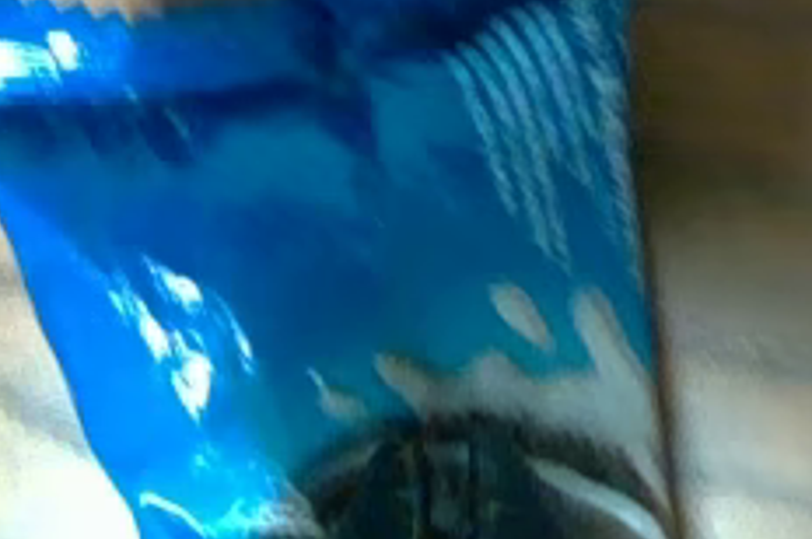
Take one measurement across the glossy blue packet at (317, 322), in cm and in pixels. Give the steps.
True size ≈ 5.3 cm
Opposite edges: (54, 348), (642, 290)
Size in pixels = √((642 − 54)² + (348 − 290)²) = 591 px
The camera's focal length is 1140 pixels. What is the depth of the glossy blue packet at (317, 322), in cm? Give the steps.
Distance = focal length × true size ÷ size in pixels = 1140 × 5.3 ÷ 591 = 10.2 cm
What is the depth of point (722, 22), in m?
0.111
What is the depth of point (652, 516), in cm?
10.8
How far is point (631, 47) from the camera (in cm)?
11.2
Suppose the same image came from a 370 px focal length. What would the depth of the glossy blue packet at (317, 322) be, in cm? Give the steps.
Distance = focal length × true size ÷ size in pixels = 370 × 5.3 ÷ 591 = 3.3 cm
